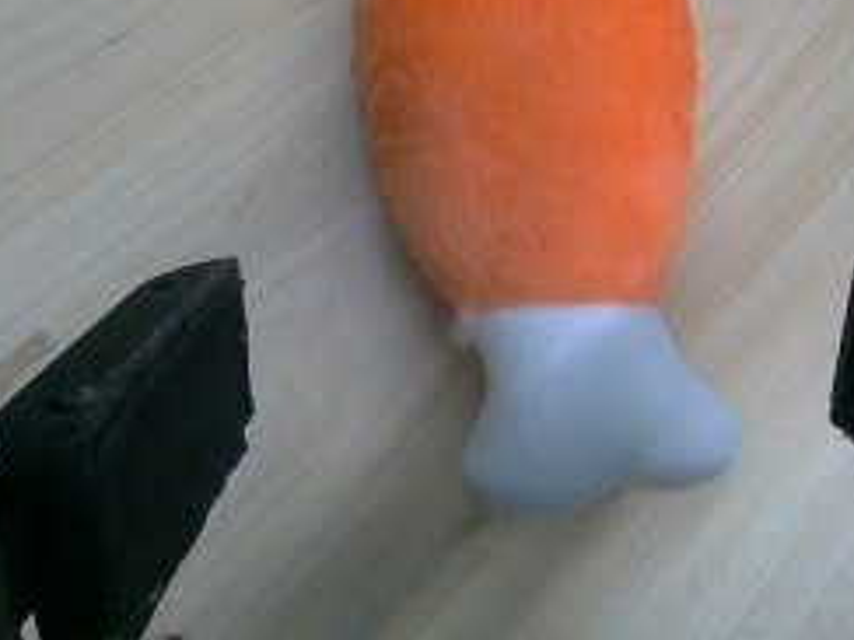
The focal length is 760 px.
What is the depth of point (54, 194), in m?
0.18
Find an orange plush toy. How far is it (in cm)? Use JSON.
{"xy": [523, 78], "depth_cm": 14.2}
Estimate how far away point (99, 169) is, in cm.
18.2
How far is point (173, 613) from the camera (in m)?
0.15
